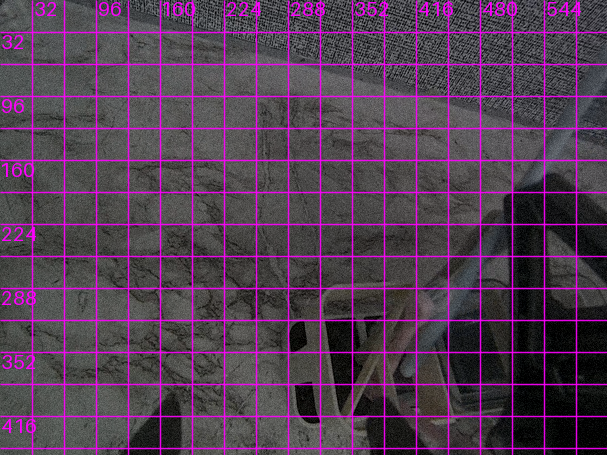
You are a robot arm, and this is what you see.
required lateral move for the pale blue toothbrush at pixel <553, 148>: Right
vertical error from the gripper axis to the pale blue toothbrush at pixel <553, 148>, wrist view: 5 centimetres up
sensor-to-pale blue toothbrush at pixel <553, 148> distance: 13 centimetres
